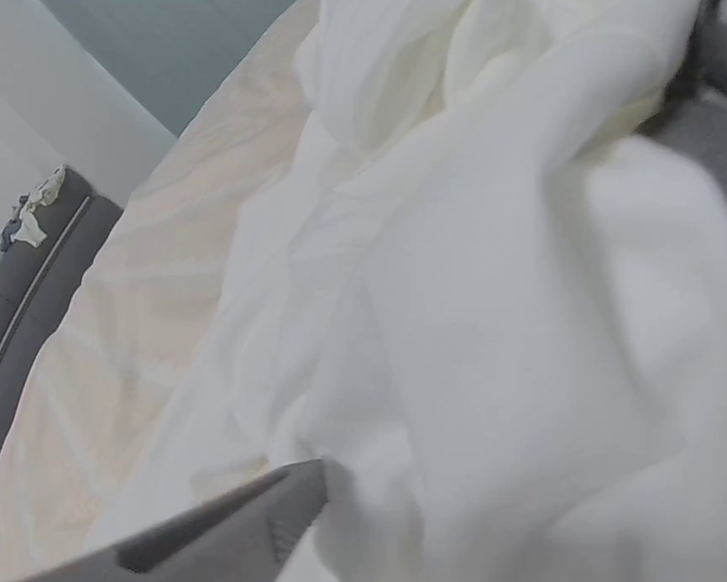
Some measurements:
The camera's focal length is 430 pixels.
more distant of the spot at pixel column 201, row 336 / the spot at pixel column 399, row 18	The spot at pixel column 201, row 336.
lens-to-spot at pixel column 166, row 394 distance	23.4 cm.
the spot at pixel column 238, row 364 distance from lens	16.5 cm.
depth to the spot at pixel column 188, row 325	25.9 cm.
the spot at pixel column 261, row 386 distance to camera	15.1 cm.
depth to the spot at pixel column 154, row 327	29.8 cm.
